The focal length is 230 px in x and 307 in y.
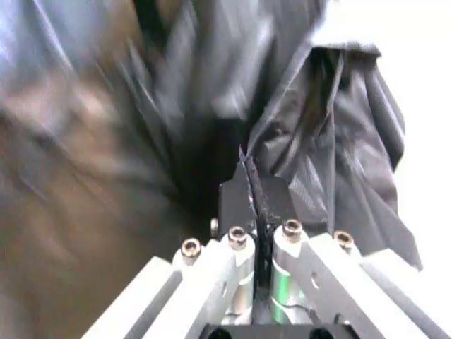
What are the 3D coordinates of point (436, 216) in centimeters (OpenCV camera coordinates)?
(25.6, 4.2, 27.4)

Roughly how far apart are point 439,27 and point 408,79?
3.8 cm

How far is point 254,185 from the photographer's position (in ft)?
0.343

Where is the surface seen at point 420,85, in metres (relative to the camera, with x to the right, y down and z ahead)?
(0.201, -0.065, 0.231)

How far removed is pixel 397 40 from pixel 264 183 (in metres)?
0.215

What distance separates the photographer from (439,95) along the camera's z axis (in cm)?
23.1

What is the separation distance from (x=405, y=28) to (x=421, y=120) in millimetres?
77

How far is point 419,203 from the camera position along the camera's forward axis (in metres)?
0.273

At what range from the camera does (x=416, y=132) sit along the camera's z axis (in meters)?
0.248

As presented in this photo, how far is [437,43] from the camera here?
0.709 feet

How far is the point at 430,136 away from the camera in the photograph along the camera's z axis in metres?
0.246

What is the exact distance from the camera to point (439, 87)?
22.8 centimetres

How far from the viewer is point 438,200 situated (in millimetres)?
268

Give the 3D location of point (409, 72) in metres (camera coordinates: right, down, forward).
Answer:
(0.187, -0.074, 0.229)

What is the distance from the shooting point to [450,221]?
274mm
